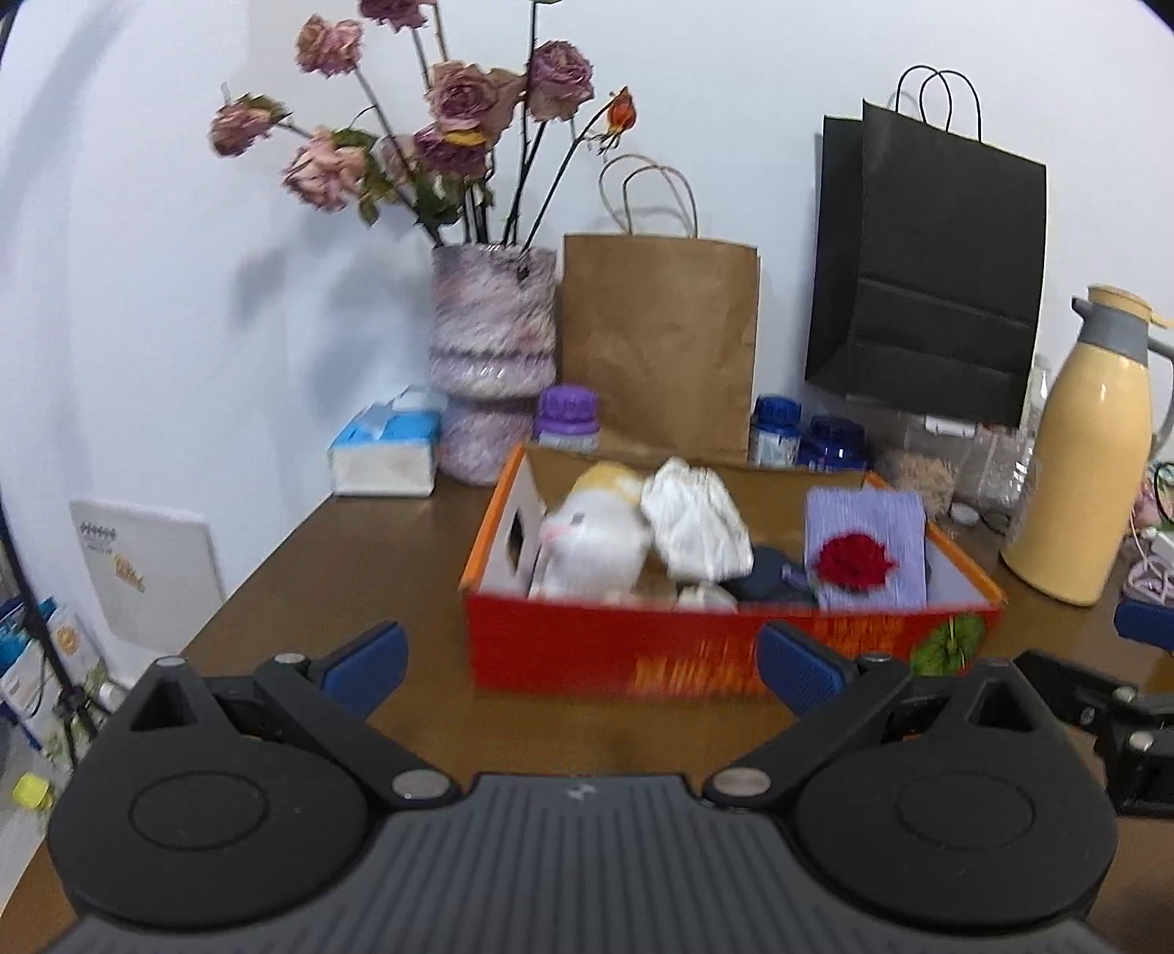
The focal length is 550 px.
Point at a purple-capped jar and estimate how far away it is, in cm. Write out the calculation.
Pixel: (566, 419)
Opposite edges: (537, 412), (600, 422)
Size in the image = √((600 − 537)² + (422 − 412)²) = 64 px
Actual size ≈ 6.1 cm
Depth = focal length × actual size / size in the image = 550 × 6.1 / 64 = 52.4 cm
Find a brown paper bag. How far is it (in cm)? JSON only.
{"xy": [661, 346], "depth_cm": 52.9}
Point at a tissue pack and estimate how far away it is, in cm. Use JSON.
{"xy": [386, 452], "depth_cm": 49.5}
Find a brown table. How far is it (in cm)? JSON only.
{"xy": [353, 558], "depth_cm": 40.1}
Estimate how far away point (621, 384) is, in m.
0.551
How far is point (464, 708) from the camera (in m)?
0.271
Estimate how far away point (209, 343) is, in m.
0.613
